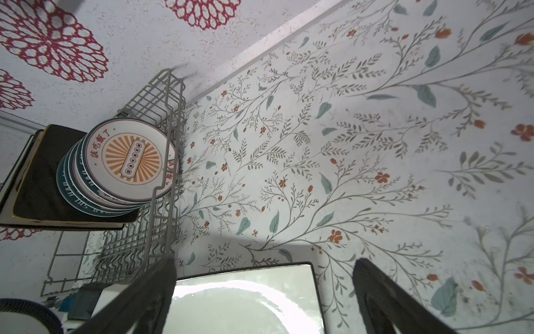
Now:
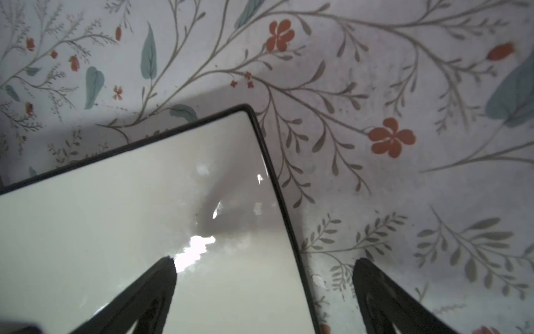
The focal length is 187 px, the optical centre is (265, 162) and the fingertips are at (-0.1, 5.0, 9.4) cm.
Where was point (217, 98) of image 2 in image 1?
[304, 253]
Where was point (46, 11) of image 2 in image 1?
[233, 189]
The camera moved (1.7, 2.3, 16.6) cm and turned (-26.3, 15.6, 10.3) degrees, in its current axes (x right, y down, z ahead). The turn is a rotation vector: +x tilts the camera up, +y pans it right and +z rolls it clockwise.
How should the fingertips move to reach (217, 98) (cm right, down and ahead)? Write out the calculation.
Match in image 1: (304, 253)
Lens distortion: small, but non-square pixels can throw off triangulation
Estimated depth ≈ 11.6 cm
Right of the camera ≈ -2.9 cm
Down from the camera ≈ -3.7 cm
Offset = (right, down, depth) - fingertips = (-2.9, -3.7, 11.6) - (-0.1, 5.0, 9.4) = (-2.8, -8.7, 2.2) cm
Between the fingers? no
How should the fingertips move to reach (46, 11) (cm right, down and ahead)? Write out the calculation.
Match in image 1: (233, 189)
Lens distortion: small
With the camera's turn undone = (233, 189) rotated by (26.3, -15.6, -10.3) degrees = (172, 111)
Parallax in x = 172 - 46 = 126 px
Pixels from centre = 172 - 265 = -93 px
Depth = (focal length · move right - pixels from centre · move ahead) / parallax = (187 · 1.7 - (-93) · 16.6) / 126 = (317.9 - (-1543.8)) / 126 = 1861.7 / 126 = 14.8 cm
Right of the camera ≈ -17.3 cm
Down from the camera ≈ -11.2 cm
Offset = (right, down, depth) - fingertips = (-17.3, -11.2, 14.8) - (-0.1, 5.0, 9.4) = (-17.2, -16.2, 5.4) cm
Between the fingers? no
